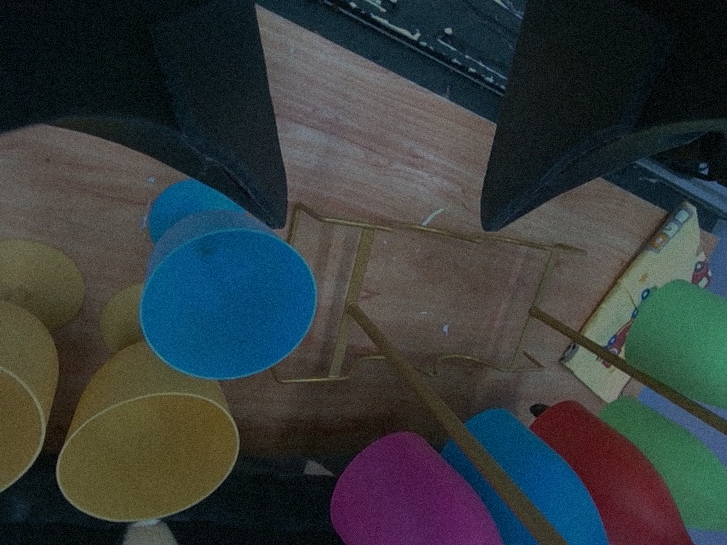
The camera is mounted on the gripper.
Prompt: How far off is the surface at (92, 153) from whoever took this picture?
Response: The distance between the camera and the surface at (92, 153) comes out to 30.9 cm.

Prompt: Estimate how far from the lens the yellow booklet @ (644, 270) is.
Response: As far as I can tell, the yellow booklet @ (644, 270) is 62.0 cm from the camera.

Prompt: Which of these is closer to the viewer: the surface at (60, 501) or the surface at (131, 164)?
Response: Checking the surface at (60, 501) against the surface at (131, 164), the one with less depth is the surface at (60, 501).

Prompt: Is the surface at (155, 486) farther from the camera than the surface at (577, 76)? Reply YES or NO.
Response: YES

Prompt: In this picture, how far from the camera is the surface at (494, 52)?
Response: The distance from the camera to the surface at (494, 52) is 41.8 cm.

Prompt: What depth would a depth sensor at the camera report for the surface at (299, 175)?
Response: The surface at (299, 175) has a depth from the camera of 37.8 cm.

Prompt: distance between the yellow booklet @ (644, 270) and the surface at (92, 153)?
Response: The surface at (92, 153) lies at a distance from the yellow booklet @ (644, 270) of about 66.9 cm.

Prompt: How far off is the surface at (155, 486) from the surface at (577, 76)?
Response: The 3D distance between the surface at (577, 76) and the surface at (155, 486) comes to 28.5 cm.

